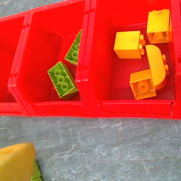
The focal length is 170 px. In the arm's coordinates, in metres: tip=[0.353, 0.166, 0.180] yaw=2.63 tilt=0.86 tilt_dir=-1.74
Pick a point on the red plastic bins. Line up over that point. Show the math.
Red plastic bins: pixel (136, 108)
Spot straight below the gripper: (158, 148)
Gap right in the picture ≈ -0.018 m
Gap up in the picture ≈ 0.049 m
Picture right, in the arm's axes = (cos(yaw), sin(yaw)) = (cos(2.63), sin(2.63)) = (-0.872, 0.490)
Picture up, in the arm's axes = (-sin(yaw), cos(yaw)) = (-0.490, -0.872)
Move = gap right * picture right + gap up * picture up = -0.018 * (-0.872, 0.490) + 0.049 * (-0.490, -0.872) = (-0.008, -0.052) m
Target = tip + move = (0.353, 0.166) + (-0.008, -0.052) = (0.345, 0.114) m
Distance to move = sqrt((-0.008)^2 + (-0.052)^2) = 0.053 m
Lined up to begin with (within 0.02 m)? 0.053 >= 0.02, so no
